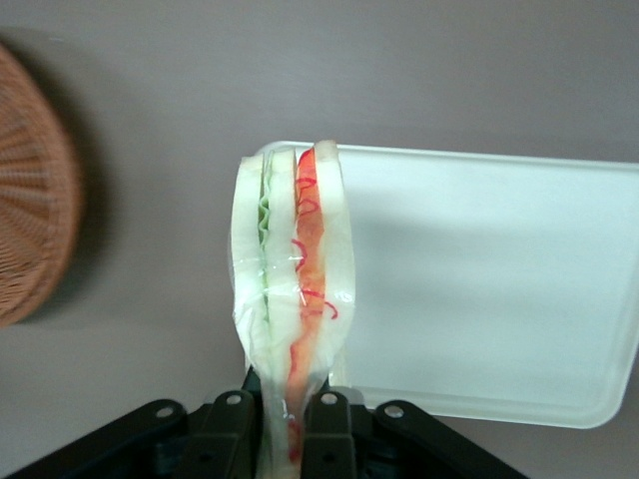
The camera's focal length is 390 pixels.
- At what distance from the camera does the tray at x=479, y=289 appear? No need to be exact.
- That's 0.37 m.
- Say the depth of the basket at x=35, y=200. No need to be exact.
- Around 0.37 m.
- Which object has the greater depth, the sandwich at x=292, y=330 or point x=447, y=441?
- Probably the sandwich at x=292, y=330.
